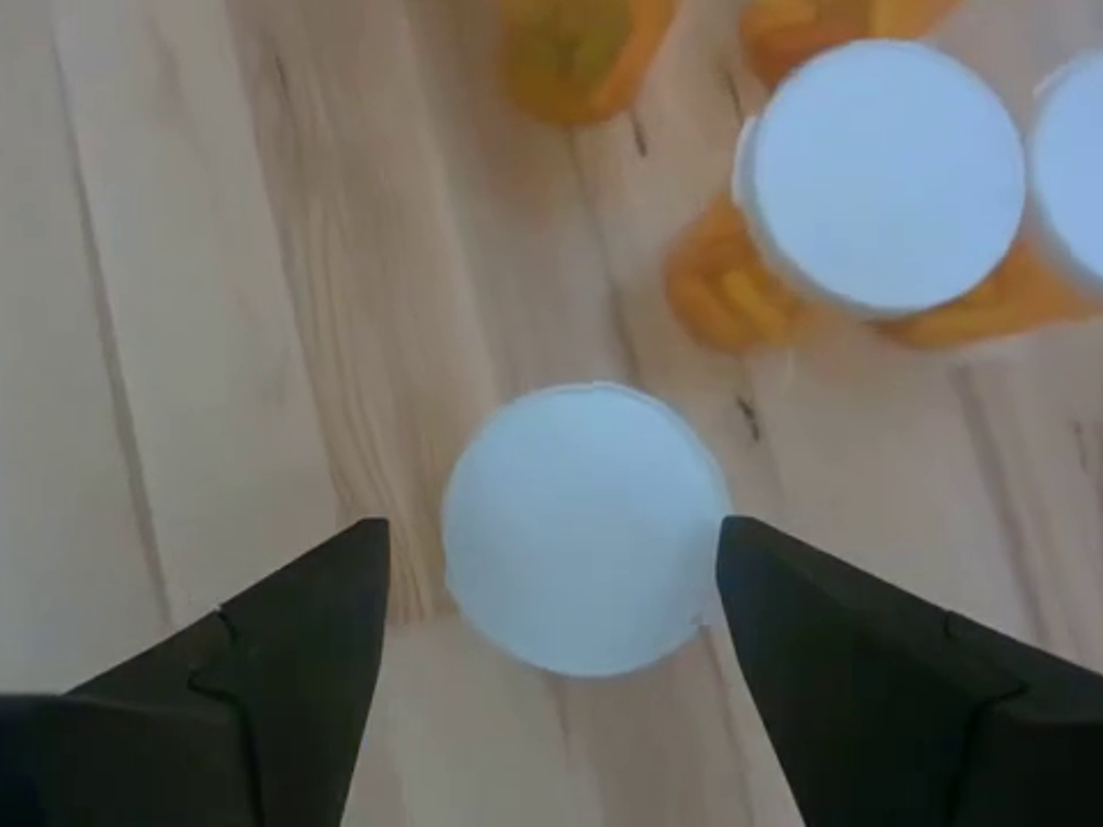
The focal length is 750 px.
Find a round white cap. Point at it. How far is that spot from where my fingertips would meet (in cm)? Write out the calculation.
Where the fingertips would meet: at (556, 543), depth: about 10.9 cm
Round white cap: at (878, 180), depth: about 11.9 cm
Forward = object depth - fingertip depth = 11.9 - 10.9 = 1.0 cm
Right of the fingertips: about 5.3 cm
Down from the fingertips: about -5.7 cm
Distance = sqrt(forward^2 + right^2 + down^2) = sqrt(1.0^2 + 5.3^2 + (-5.7)^2) = 7.8 cm
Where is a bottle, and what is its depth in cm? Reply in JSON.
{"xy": [582, 44], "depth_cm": 16.1}
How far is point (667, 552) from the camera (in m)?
0.11
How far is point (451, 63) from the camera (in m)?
0.19
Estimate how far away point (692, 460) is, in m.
0.11
